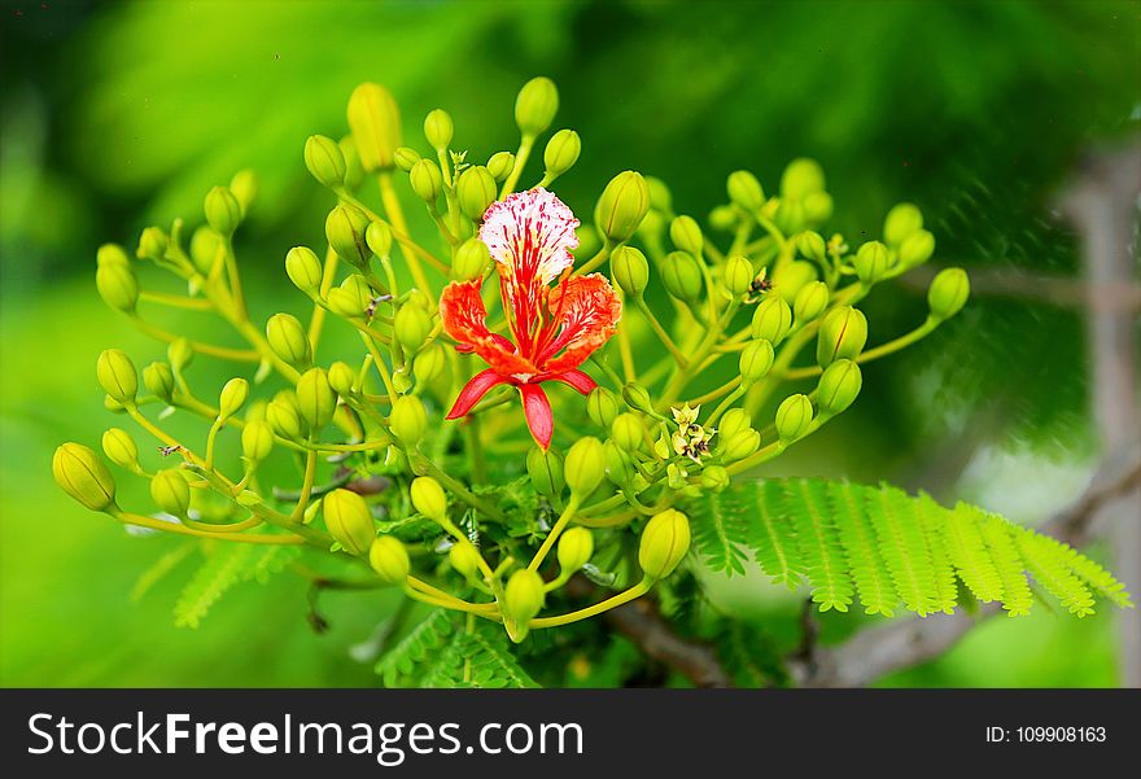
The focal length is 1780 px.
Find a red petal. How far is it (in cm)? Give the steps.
Position in the image: (581, 320)
Endpoints: (555, 372), (603, 276)
Size in the image = √((603 − 555)² + (372 − 276)²) = 107 px
True size ≈ 3.6 cm
Depth = focal length × true size ÷ size in the image = 1780 × 3.6 ÷ 107 = 59.9 cm
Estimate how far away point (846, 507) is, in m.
0.693
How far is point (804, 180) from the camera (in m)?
0.746
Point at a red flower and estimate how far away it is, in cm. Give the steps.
Position in the image: (530, 309)
Endpoints: (536, 441), (538, 187)
Size in the image = √((538 − 536)² + (441 − 187)²) = 254 px
True size ≈ 8.6 cm
Depth = focal length × true size ÷ size in the image = 1780 × 8.6 ÷ 254 = 60.3 cm
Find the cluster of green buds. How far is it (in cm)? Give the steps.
Position in the image: (428, 337)
Endpoints: (58, 454), (966, 298)
Size in the image = √((966 − 58)² + (454 − 298)²) = 921 px
True size ≈ 32.4 cm
Depth = focal length × true size ÷ size in the image = 1780 × 32.4 ÷ 921 = 62.6 cm
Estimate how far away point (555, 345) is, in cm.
59.9
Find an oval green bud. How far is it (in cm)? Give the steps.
Position in the image: (374, 126)
Endpoints: (368, 82), (379, 169)
Size in the image = √((379 − 368)² + (169 − 82)²) = 88 px
True size ≈ 3.4 cm
Depth = focal length × true size ÷ size in the image = 1780 × 3.4 ÷ 88 = 68.8 cm
